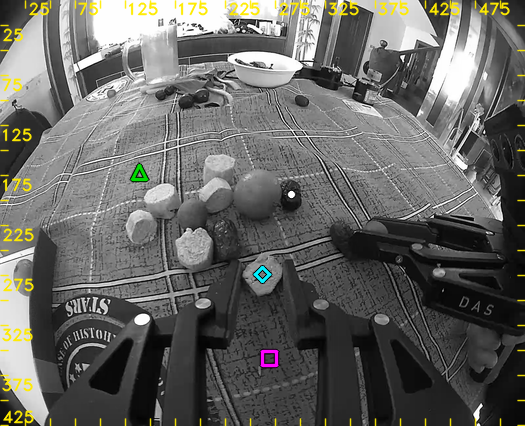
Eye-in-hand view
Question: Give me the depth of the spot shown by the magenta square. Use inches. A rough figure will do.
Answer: 4 inches

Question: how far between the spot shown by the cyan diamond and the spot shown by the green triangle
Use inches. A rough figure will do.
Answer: 6 inches

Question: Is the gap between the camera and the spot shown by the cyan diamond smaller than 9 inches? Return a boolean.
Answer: true

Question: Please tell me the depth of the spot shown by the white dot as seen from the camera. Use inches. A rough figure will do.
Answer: 6 inches

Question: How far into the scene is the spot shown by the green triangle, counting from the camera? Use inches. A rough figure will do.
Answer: 7 inches

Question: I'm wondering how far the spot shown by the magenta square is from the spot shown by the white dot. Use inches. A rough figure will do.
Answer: 5 inches

